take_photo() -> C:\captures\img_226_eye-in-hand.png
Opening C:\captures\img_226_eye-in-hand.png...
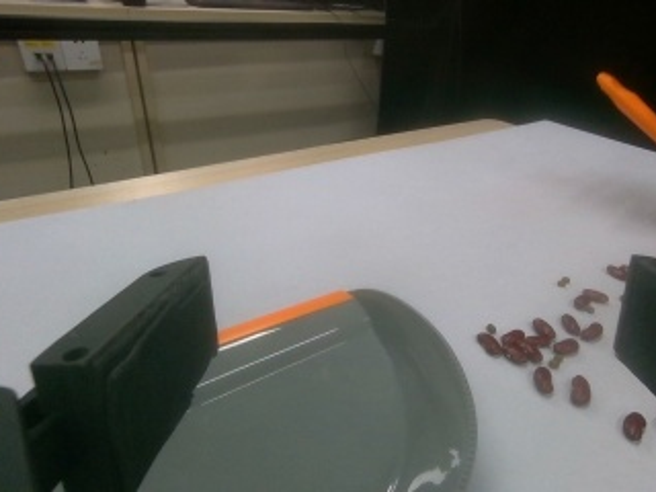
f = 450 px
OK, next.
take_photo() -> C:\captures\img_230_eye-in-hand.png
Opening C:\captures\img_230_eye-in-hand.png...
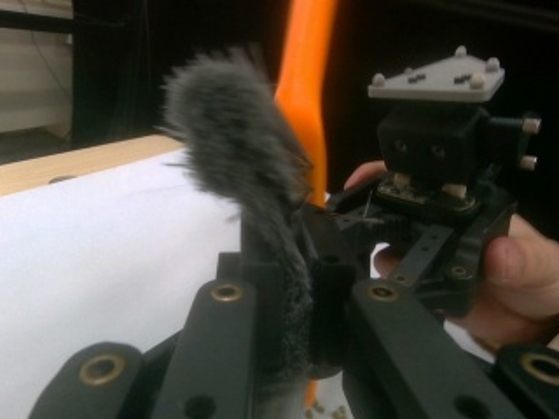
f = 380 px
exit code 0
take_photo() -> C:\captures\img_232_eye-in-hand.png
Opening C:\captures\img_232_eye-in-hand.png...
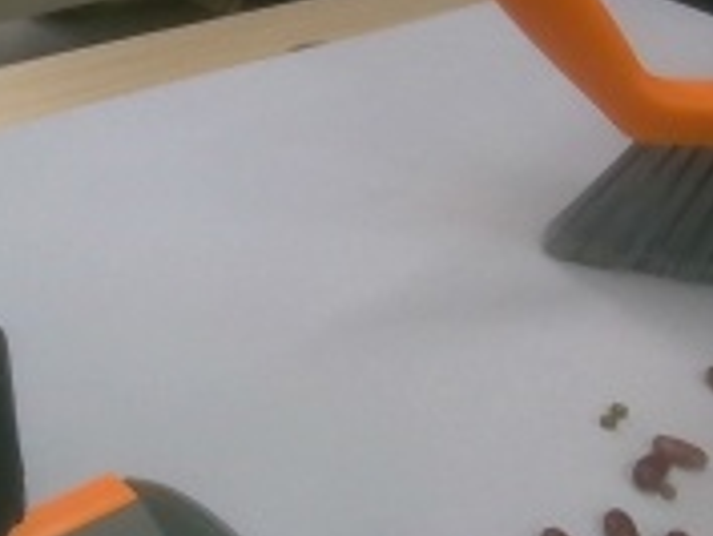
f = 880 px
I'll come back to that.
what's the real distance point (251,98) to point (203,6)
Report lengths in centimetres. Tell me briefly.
Around 152.4 cm, point to point.
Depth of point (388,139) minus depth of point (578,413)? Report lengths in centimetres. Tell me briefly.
Point (388,139) is farther by 13.8 cm.
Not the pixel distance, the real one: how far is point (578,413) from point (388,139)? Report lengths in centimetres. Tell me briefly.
The distance is about 18.2 cm.
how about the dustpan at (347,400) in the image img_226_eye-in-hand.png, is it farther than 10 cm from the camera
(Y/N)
Y
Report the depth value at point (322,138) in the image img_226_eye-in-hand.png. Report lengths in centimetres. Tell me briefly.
Close to 177.8 cm.
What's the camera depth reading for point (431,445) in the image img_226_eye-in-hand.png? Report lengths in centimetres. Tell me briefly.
Roughly 18.2 cm from the viewpoint.
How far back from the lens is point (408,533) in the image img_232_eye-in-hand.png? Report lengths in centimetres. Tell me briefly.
Maybe 22.8 cm.
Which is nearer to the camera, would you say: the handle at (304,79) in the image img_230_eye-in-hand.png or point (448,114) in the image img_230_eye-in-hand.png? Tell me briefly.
The handle at (304,79) in the image img_230_eye-in-hand.png is nearer.
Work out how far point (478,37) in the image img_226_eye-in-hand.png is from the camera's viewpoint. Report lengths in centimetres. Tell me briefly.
Its depth is about 132.7 cm.
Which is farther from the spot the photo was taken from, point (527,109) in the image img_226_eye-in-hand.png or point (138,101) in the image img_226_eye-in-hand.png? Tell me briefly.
Point (138,101) in the image img_226_eye-in-hand.png lies farther out.
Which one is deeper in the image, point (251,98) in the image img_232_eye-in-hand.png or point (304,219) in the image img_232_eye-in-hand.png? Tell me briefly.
Looks like point (251,98) in the image img_232_eye-in-hand.png.
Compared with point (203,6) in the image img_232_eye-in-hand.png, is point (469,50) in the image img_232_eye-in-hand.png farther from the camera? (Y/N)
N
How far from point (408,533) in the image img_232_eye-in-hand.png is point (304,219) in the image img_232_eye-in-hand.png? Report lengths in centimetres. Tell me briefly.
Roughly 15.2 cm in a straight line.
